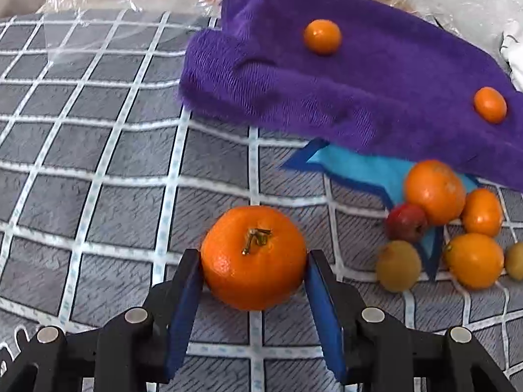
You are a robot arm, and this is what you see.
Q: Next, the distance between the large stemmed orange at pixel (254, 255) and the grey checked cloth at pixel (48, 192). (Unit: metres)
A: Looks like 0.117 metres.
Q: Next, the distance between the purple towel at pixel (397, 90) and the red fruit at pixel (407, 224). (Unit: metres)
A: Looks like 0.144 metres.
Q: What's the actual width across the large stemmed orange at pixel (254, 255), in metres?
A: Something like 0.037 metres.
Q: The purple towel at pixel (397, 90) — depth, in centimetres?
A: Estimated at 23.6 centimetres.
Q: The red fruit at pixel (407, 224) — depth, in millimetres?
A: It's about 144 millimetres away.
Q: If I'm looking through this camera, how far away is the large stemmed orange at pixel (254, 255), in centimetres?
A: Depth: 9.8 centimetres.
